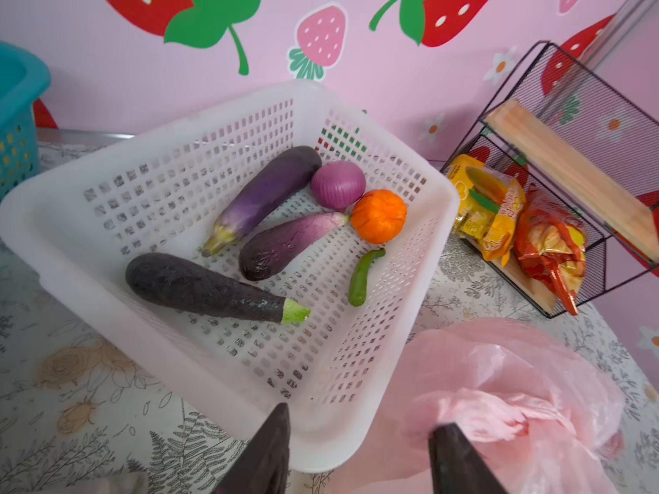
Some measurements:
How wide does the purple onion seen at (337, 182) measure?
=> 70 mm
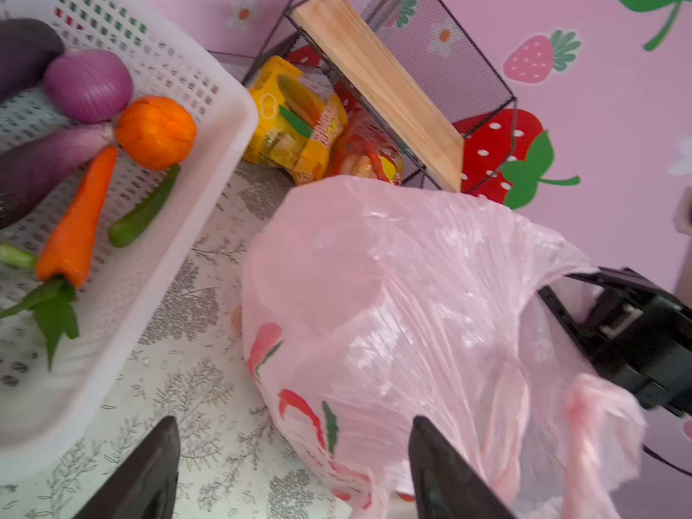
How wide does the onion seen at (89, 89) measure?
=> 70 mm
